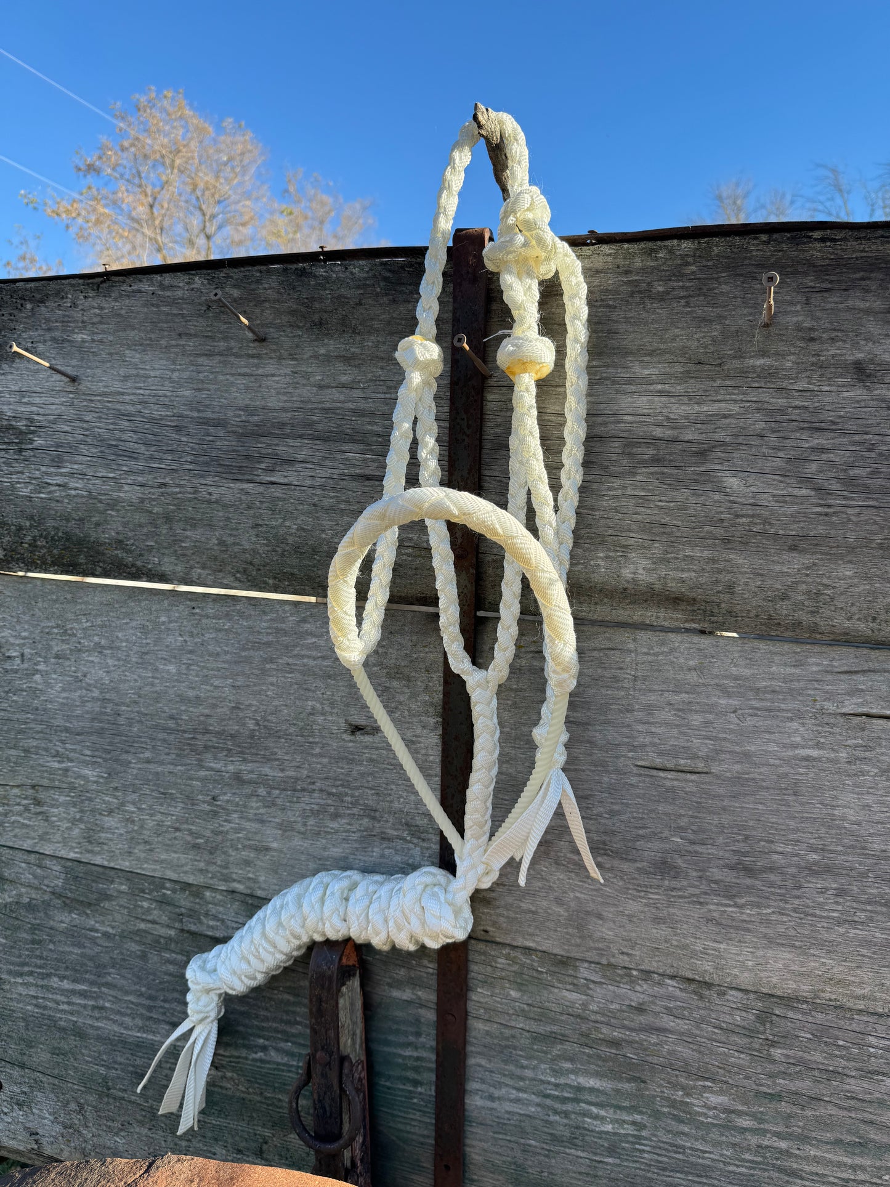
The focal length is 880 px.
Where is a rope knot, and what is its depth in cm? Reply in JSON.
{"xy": [525, 235], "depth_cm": 68.6}
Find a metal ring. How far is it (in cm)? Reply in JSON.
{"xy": [351, 1110], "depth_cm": 73.1}
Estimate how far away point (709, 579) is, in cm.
73.1
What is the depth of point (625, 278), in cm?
74.8
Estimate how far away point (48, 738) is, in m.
0.898
